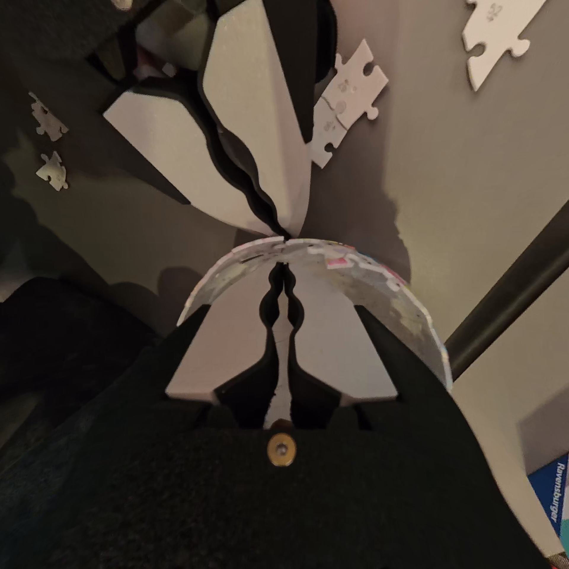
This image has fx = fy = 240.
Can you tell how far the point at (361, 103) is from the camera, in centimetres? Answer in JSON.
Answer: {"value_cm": 13.3}
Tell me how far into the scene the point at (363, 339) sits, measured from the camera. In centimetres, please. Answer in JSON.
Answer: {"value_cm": 8.0}
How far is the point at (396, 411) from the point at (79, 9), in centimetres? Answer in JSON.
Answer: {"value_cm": 13.0}
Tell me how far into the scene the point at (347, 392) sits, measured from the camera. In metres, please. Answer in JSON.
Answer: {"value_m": 0.064}
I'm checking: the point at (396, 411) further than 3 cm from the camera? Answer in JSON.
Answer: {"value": true}
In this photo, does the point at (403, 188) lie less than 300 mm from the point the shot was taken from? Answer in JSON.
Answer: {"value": true}
